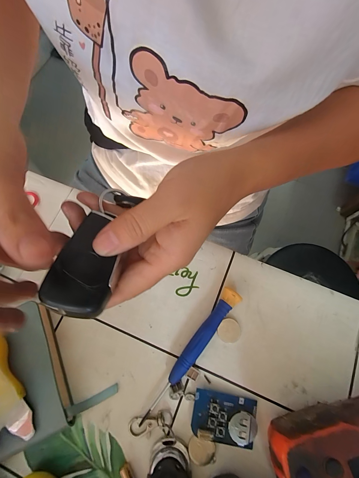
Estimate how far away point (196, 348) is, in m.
0.178
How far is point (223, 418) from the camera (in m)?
0.173
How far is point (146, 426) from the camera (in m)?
0.174
